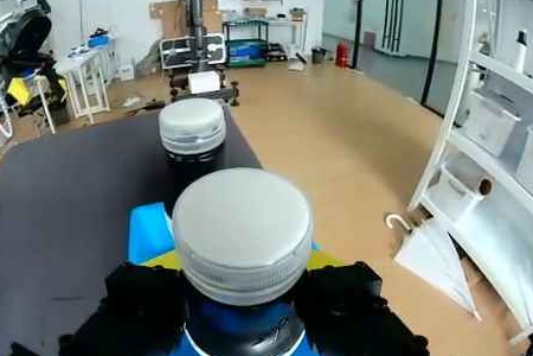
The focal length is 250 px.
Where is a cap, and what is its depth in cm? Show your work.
Pixel: (191, 125)
Opposite edges: (160, 131), (223, 121)
Span in pixels = √((223 - 160)² + (131 - 121)²) = 64 px
Real span ≈ 3.8 cm
Depth = focal length · real span / span in pixels = 250 · 3.8 / 64 = 14.8 cm
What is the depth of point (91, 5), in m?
2.824
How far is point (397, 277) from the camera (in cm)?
98.2
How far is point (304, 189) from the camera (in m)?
1.549
